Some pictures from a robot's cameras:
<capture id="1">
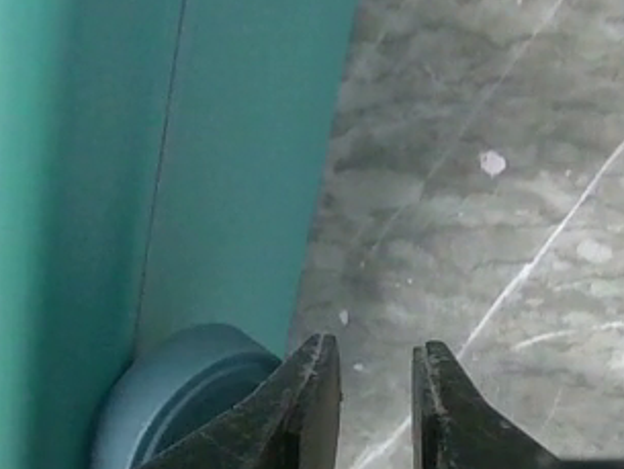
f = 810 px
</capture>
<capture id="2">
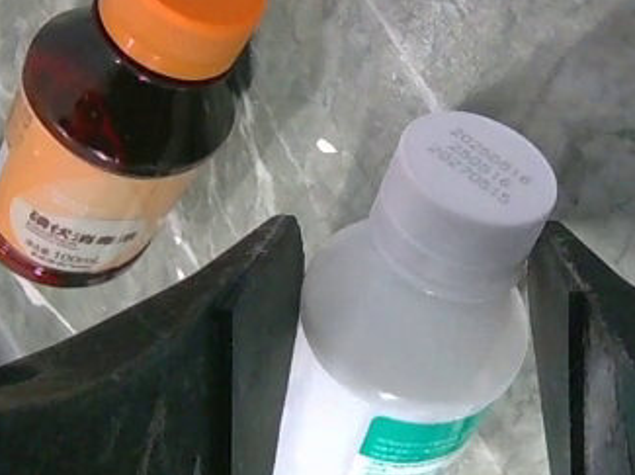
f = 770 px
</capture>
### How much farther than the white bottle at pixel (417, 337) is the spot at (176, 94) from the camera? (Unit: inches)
1 in

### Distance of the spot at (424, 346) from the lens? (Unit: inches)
5 in

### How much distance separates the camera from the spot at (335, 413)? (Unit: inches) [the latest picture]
6 in

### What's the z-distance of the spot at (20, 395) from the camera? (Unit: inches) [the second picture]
3 in

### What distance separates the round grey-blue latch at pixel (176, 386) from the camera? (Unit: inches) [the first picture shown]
5 in

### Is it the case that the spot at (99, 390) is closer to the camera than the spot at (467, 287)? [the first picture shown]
yes

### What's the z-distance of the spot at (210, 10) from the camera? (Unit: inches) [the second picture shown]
6 in

